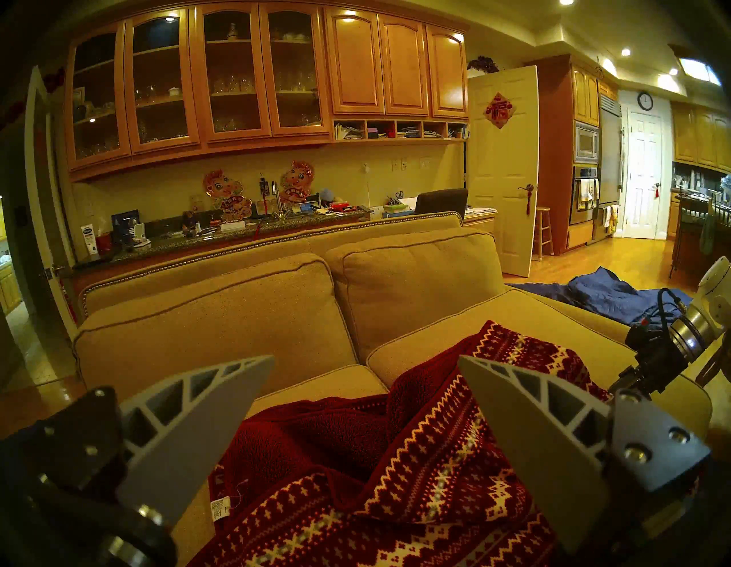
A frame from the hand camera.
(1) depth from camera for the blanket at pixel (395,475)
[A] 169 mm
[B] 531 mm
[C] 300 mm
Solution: C
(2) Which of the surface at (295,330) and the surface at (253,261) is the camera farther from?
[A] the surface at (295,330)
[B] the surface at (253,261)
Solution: B
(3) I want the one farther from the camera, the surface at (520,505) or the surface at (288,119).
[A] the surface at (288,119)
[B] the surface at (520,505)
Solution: A
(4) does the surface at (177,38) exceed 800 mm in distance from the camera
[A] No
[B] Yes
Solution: B
